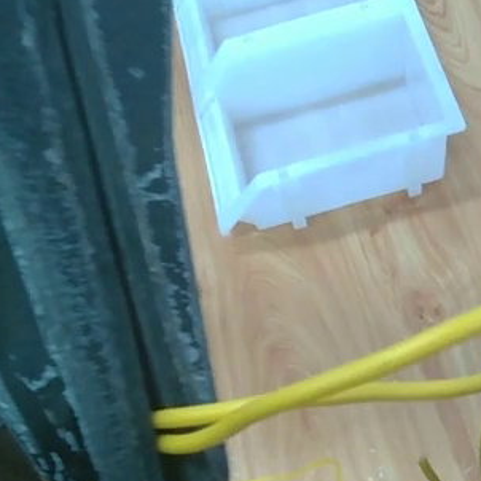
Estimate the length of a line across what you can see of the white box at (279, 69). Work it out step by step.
True size ≈ 18.2 cm
Edges: (194, 93), (425, 29)
Size in pixels = sqrt((425 - 194)^2 + (93 - 29)^2) = 240 px
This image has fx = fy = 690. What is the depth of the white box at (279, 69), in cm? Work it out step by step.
Depth = focal length * true size / size in pixels = 690 * 18.2 / 240 = 52.3 cm
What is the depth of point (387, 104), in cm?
55.4
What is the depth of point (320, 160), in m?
0.45
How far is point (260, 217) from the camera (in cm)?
49.5
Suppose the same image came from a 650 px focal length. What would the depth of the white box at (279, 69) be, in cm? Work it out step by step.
Depth = focal length * true size / size in pixels = 650 * 18.2 / 240 = 49.3 cm
